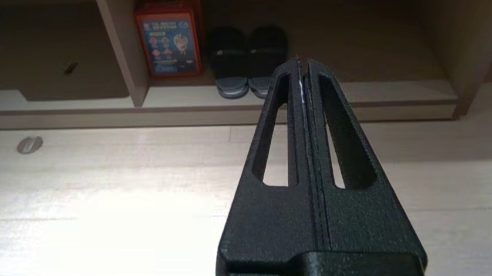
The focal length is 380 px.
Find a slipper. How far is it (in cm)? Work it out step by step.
Position in the image: (227, 45)
Opposite edges: (209, 63), (247, 62)
Size in pixels = sqrt((247 - 209)^2 + (63 - 62)^2) = 38 px
Real size: about 10.3 cm
Depth = focal length * real size / size in pixels = 380 * 10.3 / 38 = 103.0 cm
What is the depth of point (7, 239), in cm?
77.0
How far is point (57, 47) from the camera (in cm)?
110.9
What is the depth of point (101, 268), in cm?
72.6
